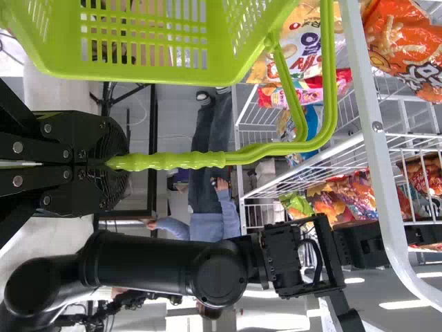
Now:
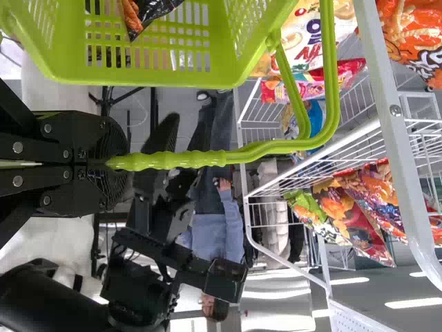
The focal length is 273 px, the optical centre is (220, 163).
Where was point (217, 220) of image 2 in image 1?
[215, 219]
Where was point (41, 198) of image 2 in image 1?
on the gripper
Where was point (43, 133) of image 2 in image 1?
on the gripper
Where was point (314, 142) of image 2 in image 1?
moved
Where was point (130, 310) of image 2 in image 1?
moved
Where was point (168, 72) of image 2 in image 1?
moved
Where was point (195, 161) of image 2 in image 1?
moved
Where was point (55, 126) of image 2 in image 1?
on the gripper
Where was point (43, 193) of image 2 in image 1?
on the gripper
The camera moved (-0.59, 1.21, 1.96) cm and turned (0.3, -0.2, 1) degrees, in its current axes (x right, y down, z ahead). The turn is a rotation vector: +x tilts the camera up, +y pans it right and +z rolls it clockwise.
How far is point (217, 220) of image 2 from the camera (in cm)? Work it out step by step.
In image 1: (215, 219)
Lens distortion: small
Without the rotation = (215, 219) rotated by (-0.3, 0.2, -1) degrees = (217, 221)
Disparity in y = 221 - 220 = 1 px, too small to triangulate
Depth ≈ 161.3 cm
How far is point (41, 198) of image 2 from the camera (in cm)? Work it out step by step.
In image 1: it moves with the camera, so can't triangulate
Depth ≈ 13.6 cm
